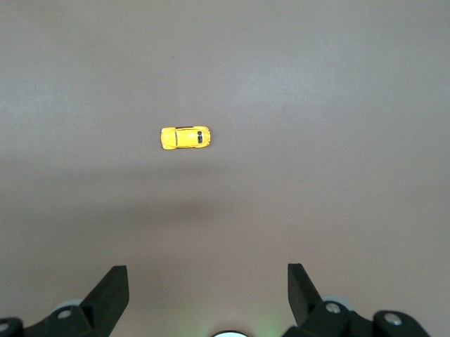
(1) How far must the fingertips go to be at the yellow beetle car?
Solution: It measures 42.4 cm.
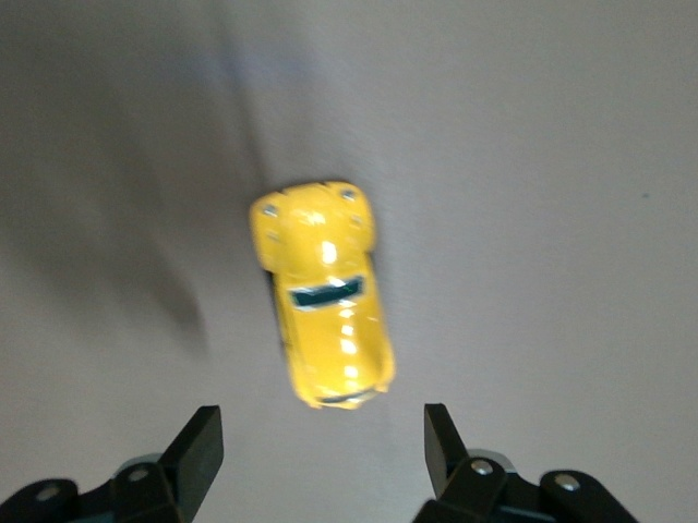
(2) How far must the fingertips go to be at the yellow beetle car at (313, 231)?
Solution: It measures 7.2 cm.
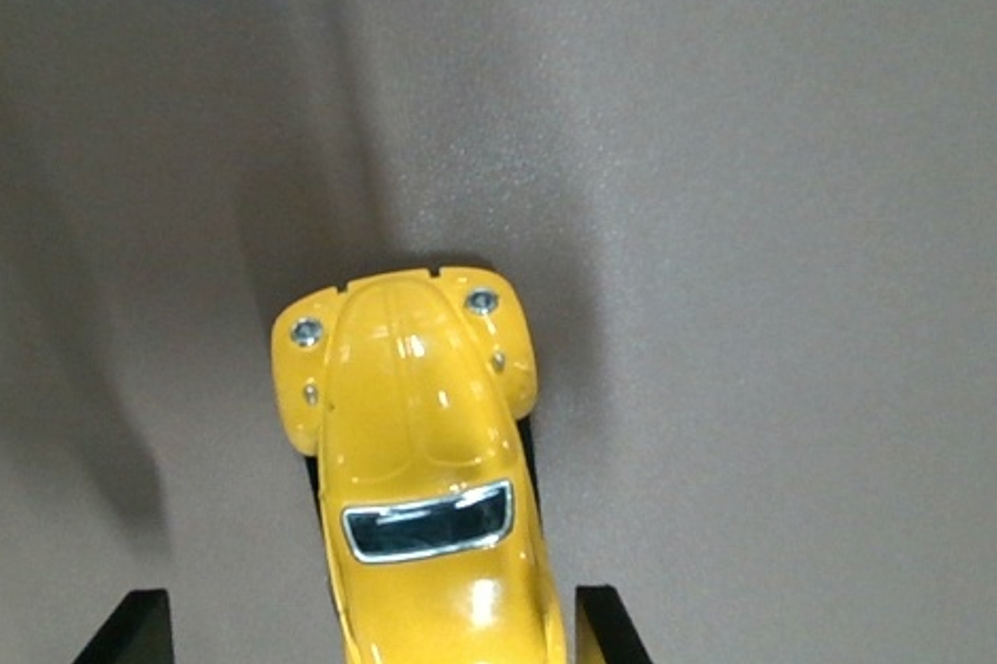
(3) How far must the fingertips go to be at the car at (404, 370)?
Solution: It measures 5.4 cm.
